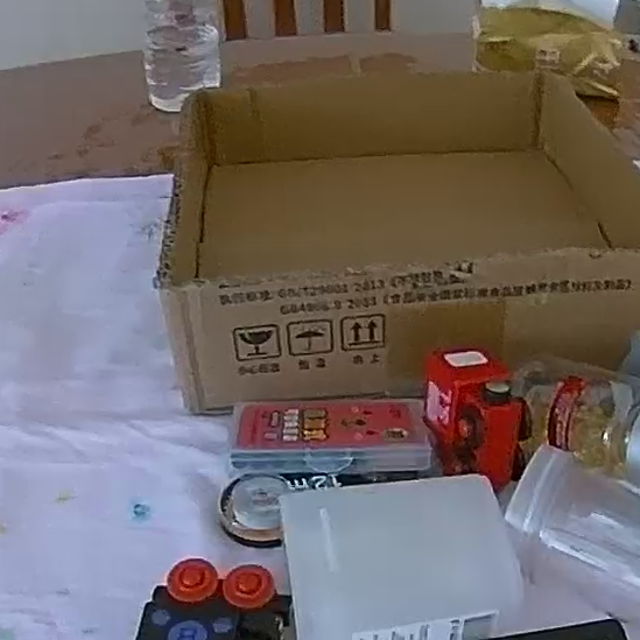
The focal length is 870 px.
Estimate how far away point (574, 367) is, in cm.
35.5
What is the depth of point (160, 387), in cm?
44.0
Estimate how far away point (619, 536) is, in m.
0.306
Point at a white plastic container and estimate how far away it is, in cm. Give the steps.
Location: (408, 565)
Endpoints: (291, 581), (514, 555)
Size in the image = sqrt((514 - 291)^2 + (581 - 555)^2) = 225 px
Actual size ≈ 8.2 cm
Distance = focal length * actual size / size in the image = 870 * 8.2 / 225 = 31.7 cm
